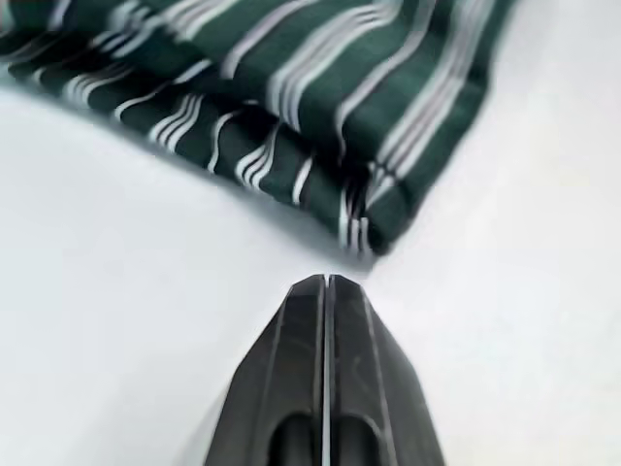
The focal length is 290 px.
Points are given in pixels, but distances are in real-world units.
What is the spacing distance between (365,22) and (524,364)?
0.460 ft

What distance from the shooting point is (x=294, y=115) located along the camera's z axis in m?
0.120

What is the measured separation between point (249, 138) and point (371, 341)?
0.097 meters

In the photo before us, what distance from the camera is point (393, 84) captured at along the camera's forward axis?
0.111 metres

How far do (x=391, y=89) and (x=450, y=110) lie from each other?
0.98 inches

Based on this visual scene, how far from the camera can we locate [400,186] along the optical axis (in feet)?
0.348

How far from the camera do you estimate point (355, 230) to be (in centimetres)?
10.8

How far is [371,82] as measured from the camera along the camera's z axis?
113 millimetres

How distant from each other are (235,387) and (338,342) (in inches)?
0.88

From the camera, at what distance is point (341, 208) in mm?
108

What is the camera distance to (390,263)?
0.116 metres

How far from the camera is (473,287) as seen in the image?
0.115 m

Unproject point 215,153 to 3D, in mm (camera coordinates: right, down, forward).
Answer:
(-43, -41, 126)

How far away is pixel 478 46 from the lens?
0.118 m

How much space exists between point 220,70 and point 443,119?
0.296ft

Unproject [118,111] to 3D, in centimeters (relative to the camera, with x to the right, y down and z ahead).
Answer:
(-9.3, -6.5, 13.8)

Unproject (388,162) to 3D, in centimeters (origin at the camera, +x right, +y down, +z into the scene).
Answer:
(2.6, -3.2, 10.6)

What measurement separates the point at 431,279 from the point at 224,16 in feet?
0.436
